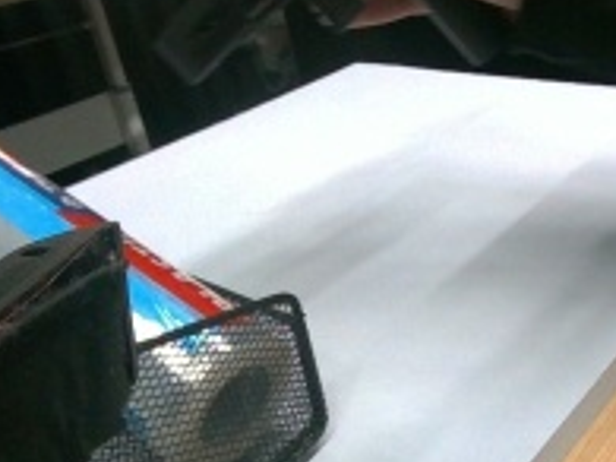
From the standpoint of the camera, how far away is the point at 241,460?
0.855 ft

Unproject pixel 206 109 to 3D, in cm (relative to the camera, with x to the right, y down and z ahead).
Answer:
(-31.6, -39.3, 228.0)

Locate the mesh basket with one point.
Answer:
(257,403)

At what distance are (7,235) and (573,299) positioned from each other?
0.879ft

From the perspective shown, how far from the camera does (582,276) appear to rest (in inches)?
14.10

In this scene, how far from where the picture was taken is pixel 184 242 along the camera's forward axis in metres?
0.498

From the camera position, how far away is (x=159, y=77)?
2189 millimetres

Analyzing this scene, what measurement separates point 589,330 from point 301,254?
0.192m

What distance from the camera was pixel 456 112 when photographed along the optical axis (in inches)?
24.75

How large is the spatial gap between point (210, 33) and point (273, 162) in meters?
0.312

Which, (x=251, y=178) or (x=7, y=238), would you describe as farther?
(x=251, y=178)

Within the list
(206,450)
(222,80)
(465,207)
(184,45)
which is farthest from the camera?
(222,80)

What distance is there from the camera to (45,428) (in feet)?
0.245

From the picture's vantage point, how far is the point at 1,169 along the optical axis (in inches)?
13.61

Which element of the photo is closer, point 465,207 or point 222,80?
point 465,207

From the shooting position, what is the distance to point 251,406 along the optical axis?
260 mm

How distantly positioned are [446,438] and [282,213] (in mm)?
259

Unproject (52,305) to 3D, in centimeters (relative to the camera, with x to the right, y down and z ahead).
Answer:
(-2.6, 0.8, 7.6)
